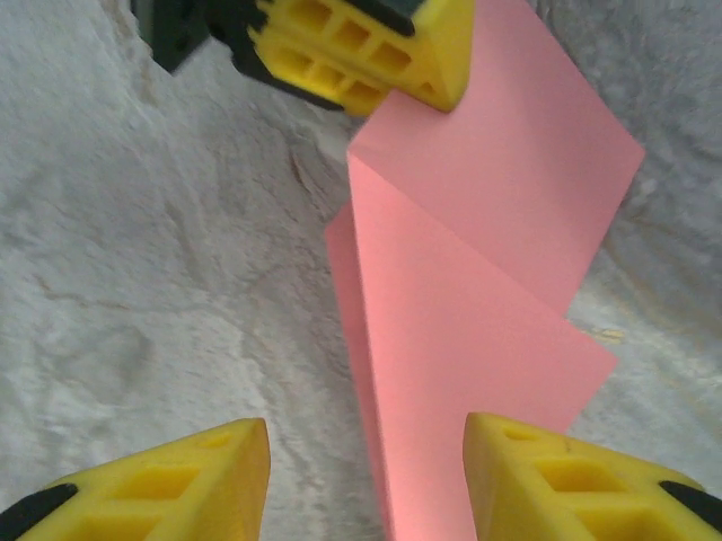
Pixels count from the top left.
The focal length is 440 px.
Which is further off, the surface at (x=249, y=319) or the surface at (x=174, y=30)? The surface at (x=249, y=319).
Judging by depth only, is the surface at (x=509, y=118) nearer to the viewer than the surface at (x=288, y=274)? Yes.
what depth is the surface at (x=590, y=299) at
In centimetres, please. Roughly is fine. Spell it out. Seventeen centimetres.
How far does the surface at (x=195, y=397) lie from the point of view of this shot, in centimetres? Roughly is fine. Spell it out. Sixteen centimetres.
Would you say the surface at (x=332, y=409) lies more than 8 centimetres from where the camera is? Yes.
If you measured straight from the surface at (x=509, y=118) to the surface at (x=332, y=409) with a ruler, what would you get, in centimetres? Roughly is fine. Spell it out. Twelve centimetres.
